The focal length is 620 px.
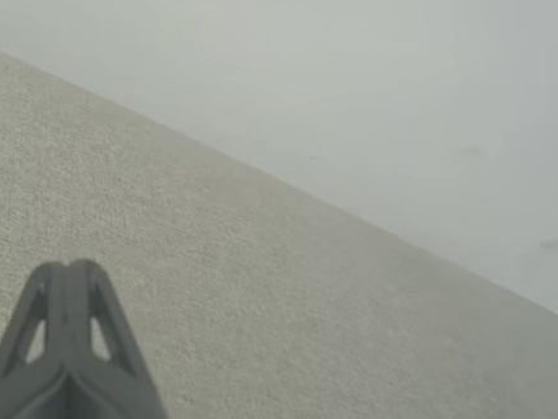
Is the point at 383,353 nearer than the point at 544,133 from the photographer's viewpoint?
Yes

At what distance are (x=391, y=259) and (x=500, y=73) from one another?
1.082 feet

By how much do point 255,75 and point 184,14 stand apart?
0.330 ft

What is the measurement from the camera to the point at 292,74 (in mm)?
678

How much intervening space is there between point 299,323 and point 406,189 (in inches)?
19.18

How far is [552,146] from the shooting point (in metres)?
0.825

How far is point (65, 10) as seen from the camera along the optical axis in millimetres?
569

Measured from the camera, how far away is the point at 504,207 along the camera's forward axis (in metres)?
0.863

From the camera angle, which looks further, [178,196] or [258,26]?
[258,26]

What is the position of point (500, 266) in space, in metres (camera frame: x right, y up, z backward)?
(0.280, -0.075, -0.923)

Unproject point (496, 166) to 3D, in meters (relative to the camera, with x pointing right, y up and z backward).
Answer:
(0.244, 0.048, -0.822)

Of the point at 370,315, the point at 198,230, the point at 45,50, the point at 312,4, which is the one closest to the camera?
the point at 198,230

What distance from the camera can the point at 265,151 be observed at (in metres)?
0.722

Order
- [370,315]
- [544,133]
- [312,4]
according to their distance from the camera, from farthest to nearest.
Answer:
[544,133], [312,4], [370,315]

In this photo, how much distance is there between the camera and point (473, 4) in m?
0.690

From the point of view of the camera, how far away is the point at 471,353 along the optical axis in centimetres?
45.7

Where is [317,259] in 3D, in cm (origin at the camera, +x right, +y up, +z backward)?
(2.4, -3.2, -42.5)

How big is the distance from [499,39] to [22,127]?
54.4 cm

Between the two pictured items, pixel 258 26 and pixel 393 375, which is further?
pixel 258 26

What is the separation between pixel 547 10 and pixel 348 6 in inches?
8.03

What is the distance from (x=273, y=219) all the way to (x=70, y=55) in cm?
29.8

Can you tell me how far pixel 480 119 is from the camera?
77.6 centimetres

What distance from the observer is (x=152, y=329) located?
0.861 feet
